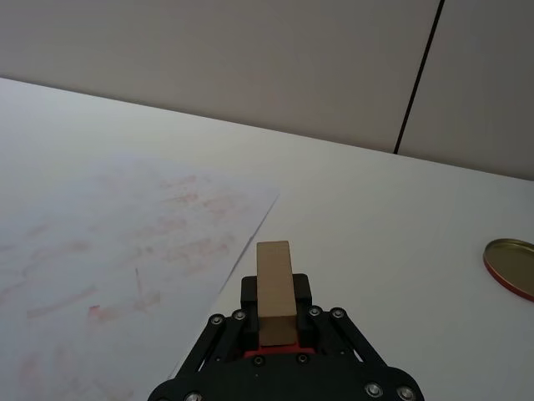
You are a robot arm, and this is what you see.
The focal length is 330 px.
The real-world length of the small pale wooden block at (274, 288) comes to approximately 2.1in.
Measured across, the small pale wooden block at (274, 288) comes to 0.7in.
